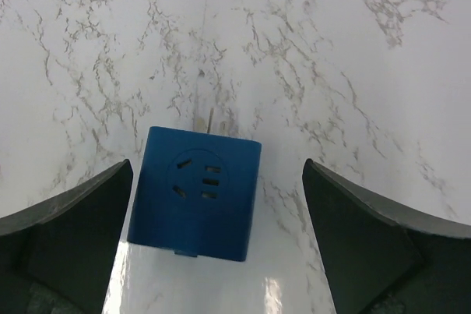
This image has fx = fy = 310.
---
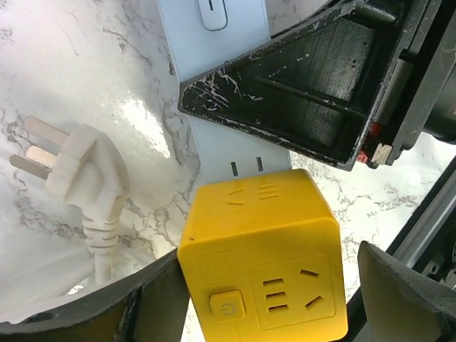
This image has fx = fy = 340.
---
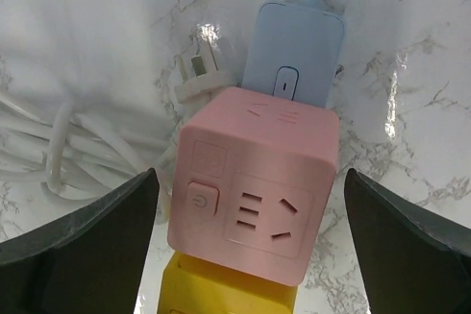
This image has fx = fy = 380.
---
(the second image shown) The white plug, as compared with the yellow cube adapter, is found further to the left in the image.
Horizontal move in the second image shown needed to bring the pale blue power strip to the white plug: left.
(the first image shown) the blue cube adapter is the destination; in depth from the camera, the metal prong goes closer
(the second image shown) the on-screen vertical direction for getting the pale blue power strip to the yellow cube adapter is down
